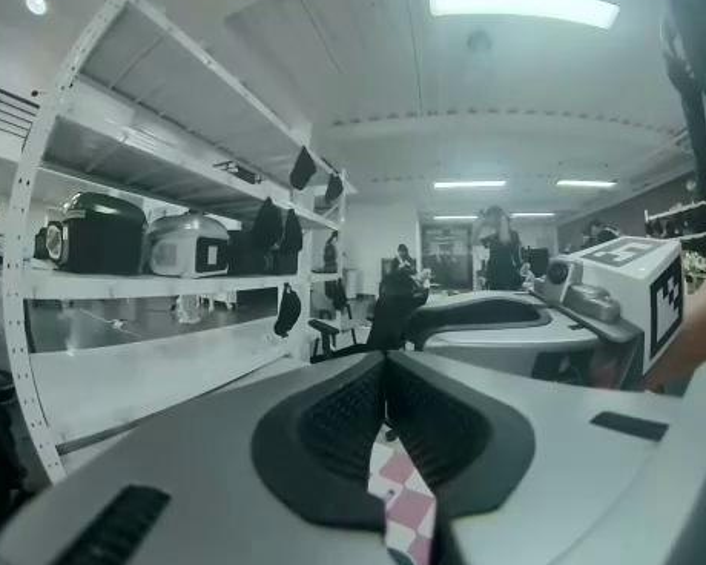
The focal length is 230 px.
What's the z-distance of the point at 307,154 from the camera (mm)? 1295 millimetres
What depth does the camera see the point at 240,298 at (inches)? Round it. 170 inches
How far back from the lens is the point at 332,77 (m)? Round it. 1.75 metres
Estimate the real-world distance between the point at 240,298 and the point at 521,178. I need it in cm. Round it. 599 centimetres
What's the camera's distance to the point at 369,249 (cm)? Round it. 563 centimetres
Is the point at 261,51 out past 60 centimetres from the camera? Yes
